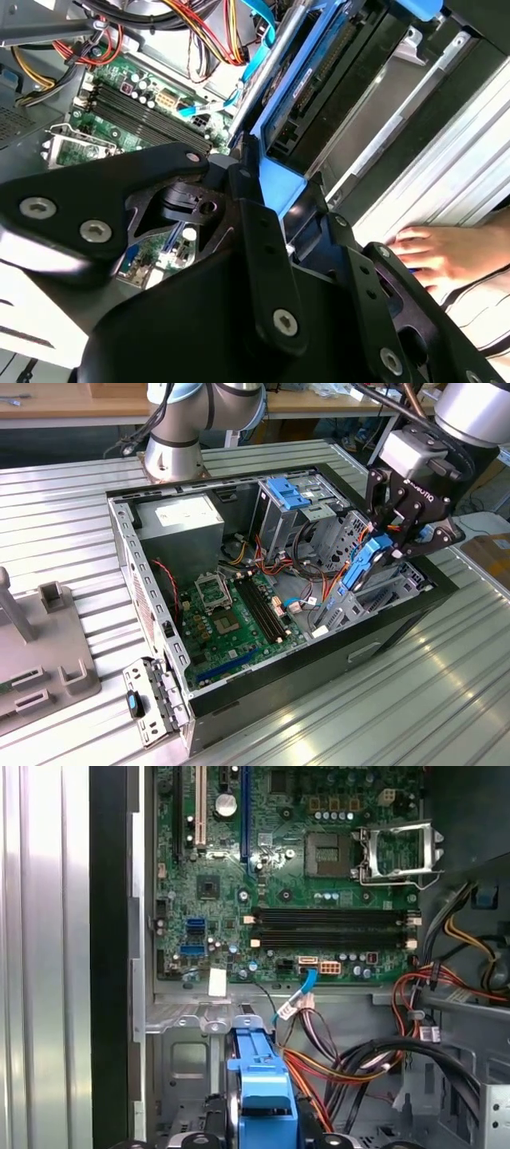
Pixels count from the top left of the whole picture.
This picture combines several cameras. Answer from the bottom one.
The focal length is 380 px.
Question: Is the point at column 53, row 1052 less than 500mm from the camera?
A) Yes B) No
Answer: A) Yes

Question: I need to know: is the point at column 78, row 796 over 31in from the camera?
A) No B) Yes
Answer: A) No

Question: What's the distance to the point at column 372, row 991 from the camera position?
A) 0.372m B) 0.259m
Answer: A) 0.372m

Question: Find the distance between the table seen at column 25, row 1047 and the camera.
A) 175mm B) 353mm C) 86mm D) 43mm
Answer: B) 353mm

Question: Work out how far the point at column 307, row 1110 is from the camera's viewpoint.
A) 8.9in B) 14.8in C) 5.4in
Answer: C) 5.4in

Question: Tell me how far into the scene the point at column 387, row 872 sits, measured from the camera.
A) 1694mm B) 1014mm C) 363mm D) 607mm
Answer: C) 363mm

